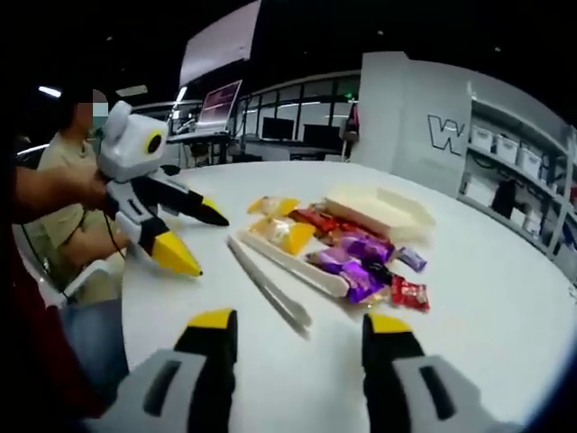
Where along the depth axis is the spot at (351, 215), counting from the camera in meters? 0.26 m from the camera.
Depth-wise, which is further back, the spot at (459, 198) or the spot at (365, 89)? I think the spot at (365, 89).
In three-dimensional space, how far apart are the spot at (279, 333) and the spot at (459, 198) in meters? Around 2.25 m, point to point.
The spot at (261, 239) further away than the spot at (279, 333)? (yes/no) Yes.
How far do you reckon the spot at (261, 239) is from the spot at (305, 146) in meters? 2.29 m or so.
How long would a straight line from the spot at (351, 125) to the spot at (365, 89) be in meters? About 0.64 m.
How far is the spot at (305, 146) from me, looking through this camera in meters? I'd estimate 2.24 m.
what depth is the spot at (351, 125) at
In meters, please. Depth: 2.27 m.
